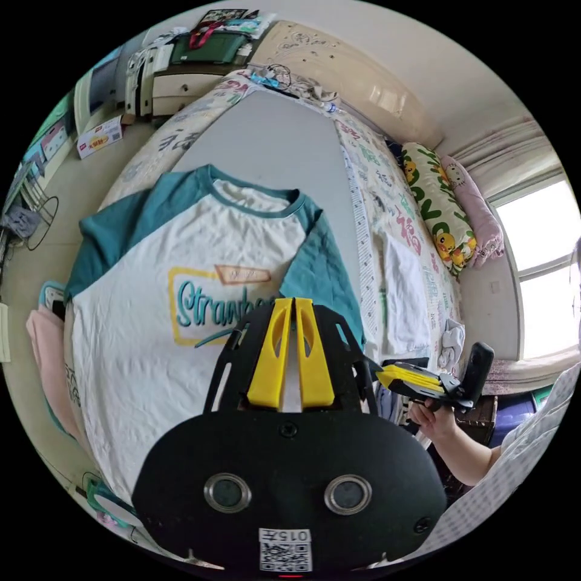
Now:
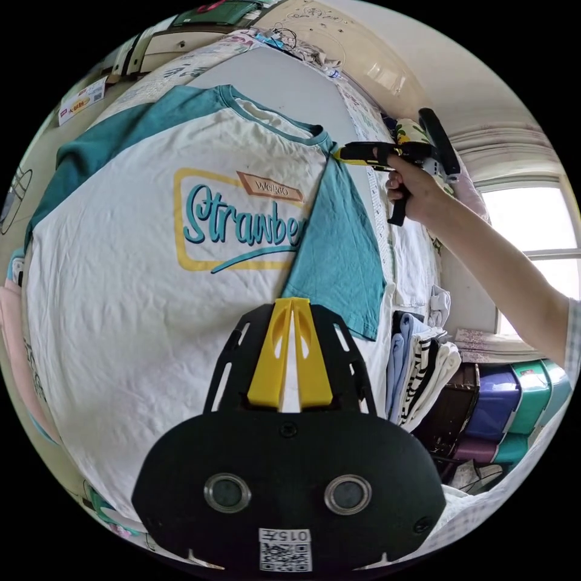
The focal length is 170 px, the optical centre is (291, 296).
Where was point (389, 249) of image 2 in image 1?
[380, 298]
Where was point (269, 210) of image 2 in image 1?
[239, 296]
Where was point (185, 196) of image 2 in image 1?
[176, 291]
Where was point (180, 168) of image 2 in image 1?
[172, 268]
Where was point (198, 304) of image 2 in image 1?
[187, 366]
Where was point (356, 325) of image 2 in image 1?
hidden
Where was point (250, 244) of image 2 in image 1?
[223, 325]
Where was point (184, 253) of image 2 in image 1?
[178, 334]
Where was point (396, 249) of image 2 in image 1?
[389, 297]
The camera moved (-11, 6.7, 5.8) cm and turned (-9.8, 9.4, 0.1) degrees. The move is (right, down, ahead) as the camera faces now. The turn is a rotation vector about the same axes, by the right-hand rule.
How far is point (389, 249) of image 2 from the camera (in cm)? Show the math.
Match in image 1: (380, 298)
Lens distortion: too large to triangulate
Depth ~ 46.1 cm
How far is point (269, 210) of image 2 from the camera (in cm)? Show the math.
Match in image 1: (239, 296)
Lens distortion: too large to triangulate
Depth ~ 21.3 cm
